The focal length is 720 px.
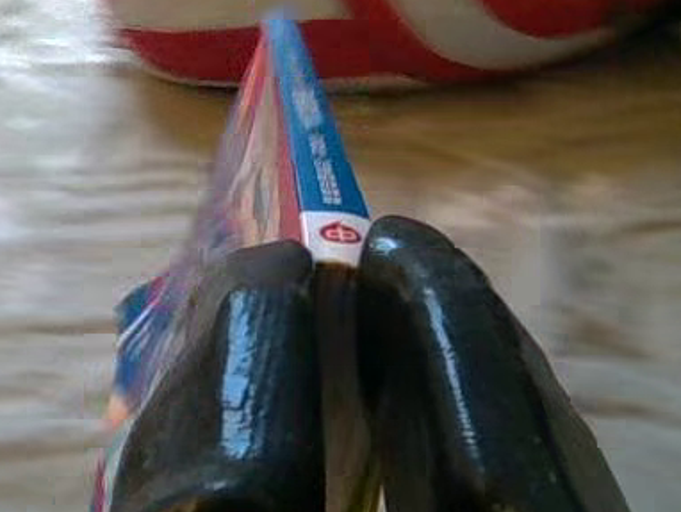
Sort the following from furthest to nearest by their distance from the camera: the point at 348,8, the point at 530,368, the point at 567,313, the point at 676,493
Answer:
1. the point at 348,8
2. the point at 567,313
3. the point at 676,493
4. the point at 530,368

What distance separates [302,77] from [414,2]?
0.559 m

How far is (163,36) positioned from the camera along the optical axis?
72.1 centimetres

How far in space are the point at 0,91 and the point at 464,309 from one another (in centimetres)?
85.0

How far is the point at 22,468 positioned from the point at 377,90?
51.8cm

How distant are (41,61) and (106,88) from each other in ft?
0.374

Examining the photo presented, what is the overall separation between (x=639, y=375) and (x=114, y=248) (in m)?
0.421

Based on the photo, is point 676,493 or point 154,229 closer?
point 676,493

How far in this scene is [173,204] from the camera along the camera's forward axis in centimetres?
64.7

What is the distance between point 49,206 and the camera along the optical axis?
0.645 metres

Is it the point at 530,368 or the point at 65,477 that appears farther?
the point at 65,477

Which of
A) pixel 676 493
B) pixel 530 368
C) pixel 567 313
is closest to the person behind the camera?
pixel 530 368

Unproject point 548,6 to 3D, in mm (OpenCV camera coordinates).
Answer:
(196, -238, 691)

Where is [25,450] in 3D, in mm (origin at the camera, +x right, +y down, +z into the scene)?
(-205, 126, 448)

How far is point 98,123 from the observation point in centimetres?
74.7

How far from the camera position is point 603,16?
2.380 ft

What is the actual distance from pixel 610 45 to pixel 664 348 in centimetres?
45.4

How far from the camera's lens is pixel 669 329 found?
1.748 feet

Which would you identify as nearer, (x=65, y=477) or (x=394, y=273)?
(x=394, y=273)

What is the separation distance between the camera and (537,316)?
0.538 meters

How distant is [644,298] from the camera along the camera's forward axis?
55.6 cm

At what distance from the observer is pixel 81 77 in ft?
2.688

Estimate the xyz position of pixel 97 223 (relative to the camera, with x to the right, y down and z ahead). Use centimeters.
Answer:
(-21.9, -2.8, 62.7)
